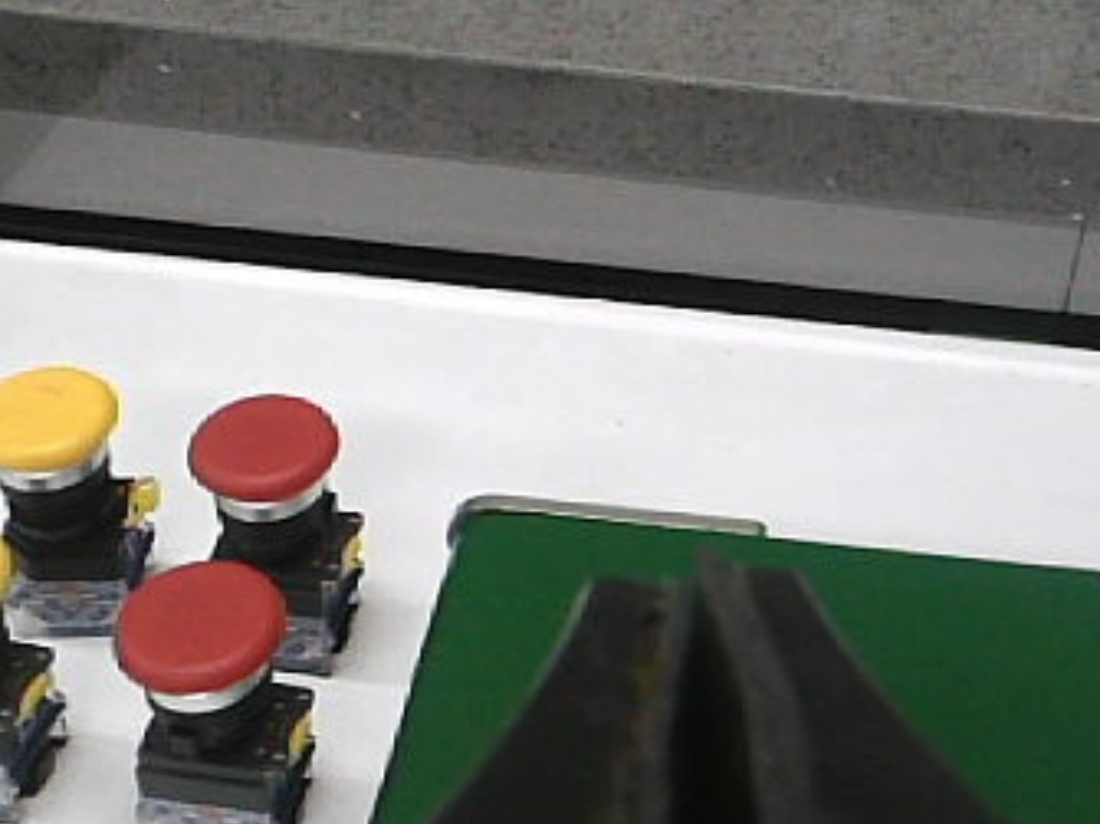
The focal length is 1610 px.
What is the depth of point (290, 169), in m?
0.58
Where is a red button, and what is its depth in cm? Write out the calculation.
Pixel: (201, 628)
Endpoints: (119, 628), (284, 628)
Size in the image = 284 - 119 = 165 px
Actual size ≈ 3.6 cm
Distance from the camera = focal length × actual size / size in the image = 1610 × 3.6 / 165 = 35.1 cm
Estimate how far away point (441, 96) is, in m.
0.55
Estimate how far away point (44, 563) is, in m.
0.44
